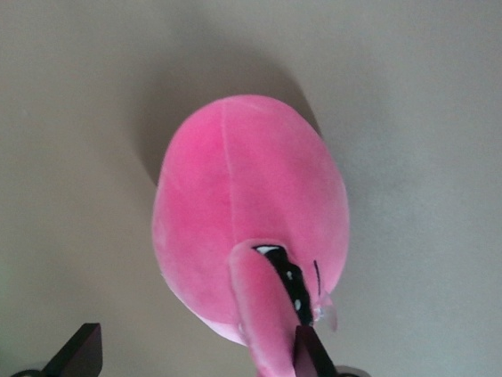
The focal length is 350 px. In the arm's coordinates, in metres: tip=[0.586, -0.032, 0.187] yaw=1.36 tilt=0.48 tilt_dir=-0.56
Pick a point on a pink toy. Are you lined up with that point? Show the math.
Pink toy: at (248, 224)
Spot straight below the gripper: (213, 292)
Offset right in the image ~ 0.019 m
Offset up in the image ~ 0.043 m
Image right, in the arm's axes = (cos(yaw), sin(yaw)) = (cos(1.36), sin(1.36)) = (0.209, 0.978)
Image up, in the arm's axes = (-sin(yaw), cos(yaw)) = (-0.978, 0.209)
Move = offset right * image right + offset up * image up = 0.019 * (0.209, 0.978) + 0.043 * (-0.978, 0.209) = (-0.038, 0.028) m
New position = tip + move = (0.586, -0.032) + (-0.038, 0.028) = (0.548, -0.004) m
Distance to move = sqrt((-0.038)**2 + 0.028**2) = 0.047 m
Lined up (within 0.02 m)? 0.047 >= 0.02, so no
